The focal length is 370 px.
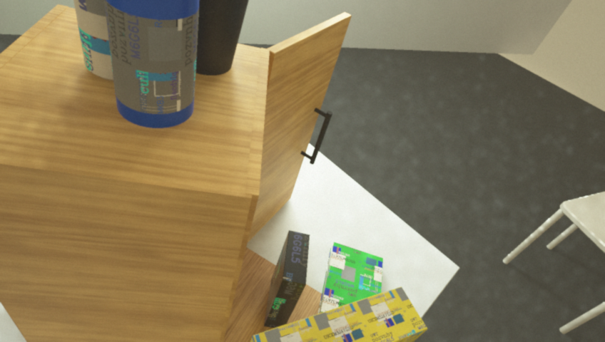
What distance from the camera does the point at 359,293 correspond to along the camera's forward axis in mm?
757

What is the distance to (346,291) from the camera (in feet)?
2.471

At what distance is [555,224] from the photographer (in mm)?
2299

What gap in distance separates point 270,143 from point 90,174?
361mm

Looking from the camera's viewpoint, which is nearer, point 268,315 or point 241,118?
point 241,118

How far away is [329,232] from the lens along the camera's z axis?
2.900 ft

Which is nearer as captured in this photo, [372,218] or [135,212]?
[135,212]

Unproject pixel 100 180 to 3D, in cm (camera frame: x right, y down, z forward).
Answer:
(-14.4, 0.7, 26.5)

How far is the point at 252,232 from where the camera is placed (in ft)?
2.601

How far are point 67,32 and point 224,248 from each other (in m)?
0.276

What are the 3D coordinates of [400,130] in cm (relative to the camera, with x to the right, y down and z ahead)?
(69.2, -28.4, 262.6)

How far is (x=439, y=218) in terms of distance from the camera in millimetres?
2082

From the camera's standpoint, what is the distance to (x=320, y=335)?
0.388m

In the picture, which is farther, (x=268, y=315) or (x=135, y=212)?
(x=268, y=315)

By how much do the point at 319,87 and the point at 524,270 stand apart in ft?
6.056

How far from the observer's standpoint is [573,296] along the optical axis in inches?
75.27

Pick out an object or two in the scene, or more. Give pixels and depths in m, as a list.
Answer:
- book (349, 277): 0.778 m
- box (287, 279): 0.575 m

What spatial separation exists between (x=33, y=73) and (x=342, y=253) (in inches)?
25.48
